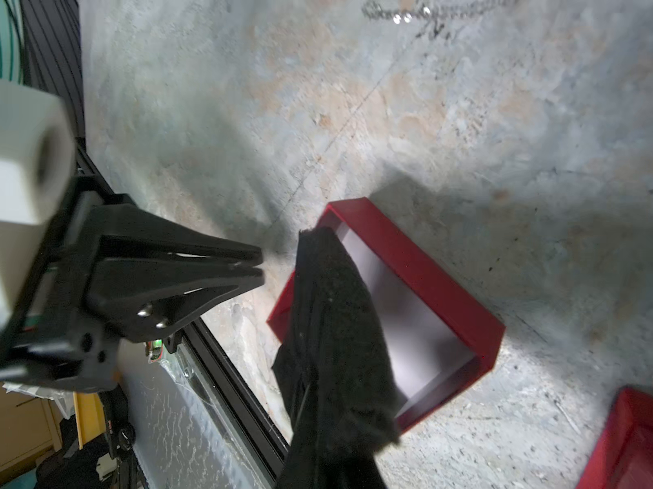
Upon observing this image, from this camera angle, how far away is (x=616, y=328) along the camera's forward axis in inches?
3.57

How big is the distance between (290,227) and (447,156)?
0.099 m

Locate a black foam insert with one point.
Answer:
(334,317)

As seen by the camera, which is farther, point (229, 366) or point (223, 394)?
point (223, 394)

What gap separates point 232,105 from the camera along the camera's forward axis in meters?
0.194

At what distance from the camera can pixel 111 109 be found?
344 mm

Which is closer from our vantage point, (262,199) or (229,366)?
(262,199)

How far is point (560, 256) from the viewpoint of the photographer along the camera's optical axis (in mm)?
97

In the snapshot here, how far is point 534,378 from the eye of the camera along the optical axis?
10.7cm

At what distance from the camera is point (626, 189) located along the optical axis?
0.084 meters

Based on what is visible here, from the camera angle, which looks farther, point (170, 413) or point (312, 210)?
point (170, 413)

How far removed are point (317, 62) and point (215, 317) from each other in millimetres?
215

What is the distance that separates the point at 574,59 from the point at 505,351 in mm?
99

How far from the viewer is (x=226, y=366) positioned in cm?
25.7

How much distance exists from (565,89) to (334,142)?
0.307ft

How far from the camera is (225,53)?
191mm

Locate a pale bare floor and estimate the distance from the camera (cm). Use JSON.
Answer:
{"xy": [278, 106], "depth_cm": 16.7}

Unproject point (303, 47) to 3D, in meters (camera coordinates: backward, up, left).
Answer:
(-0.150, 0.100, 0.012)

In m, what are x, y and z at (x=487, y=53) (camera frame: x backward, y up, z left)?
(-0.100, 0.065, -0.059)
